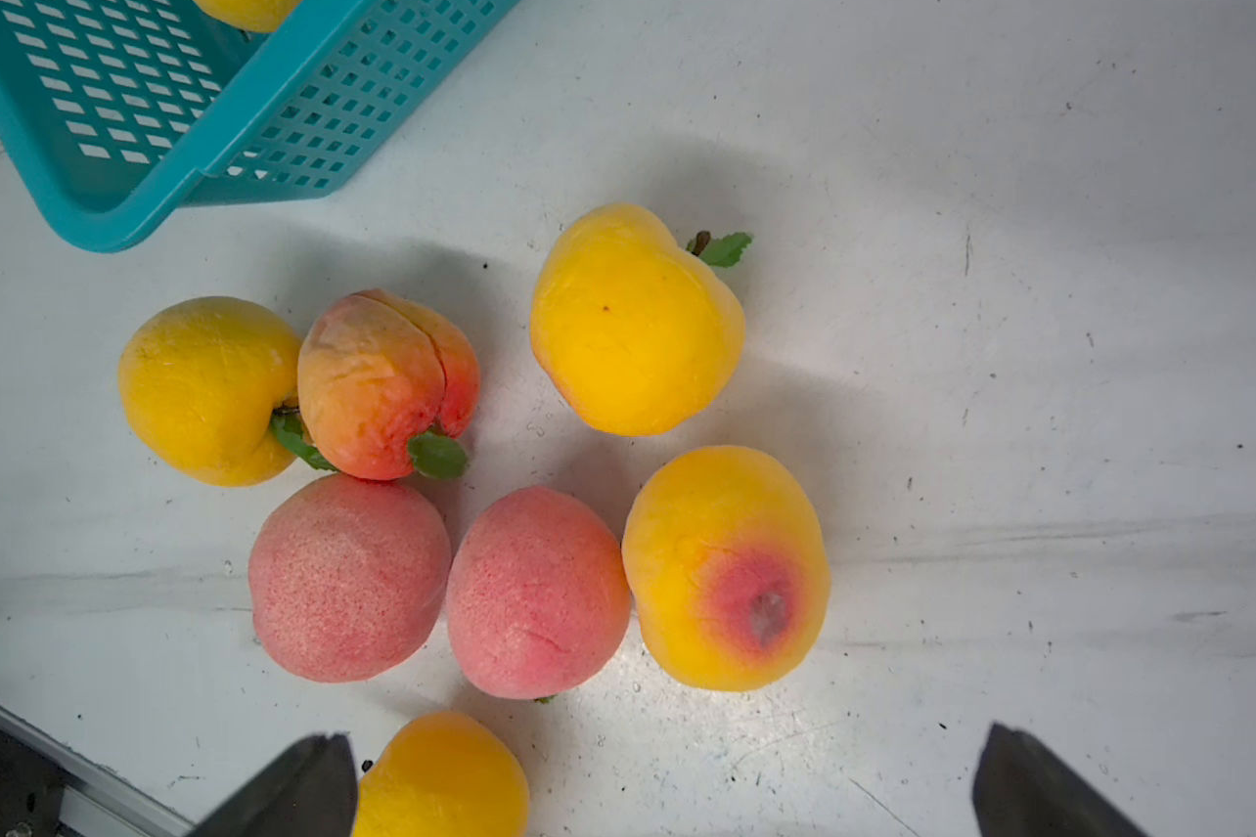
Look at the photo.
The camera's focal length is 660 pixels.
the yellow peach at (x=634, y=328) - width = 0.08 metres.
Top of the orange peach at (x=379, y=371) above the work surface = 0.07 metres.
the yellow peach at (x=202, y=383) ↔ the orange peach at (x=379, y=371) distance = 0.07 metres.
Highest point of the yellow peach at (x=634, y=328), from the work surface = 0.07 metres.
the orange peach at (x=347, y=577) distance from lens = 0.25 metres.
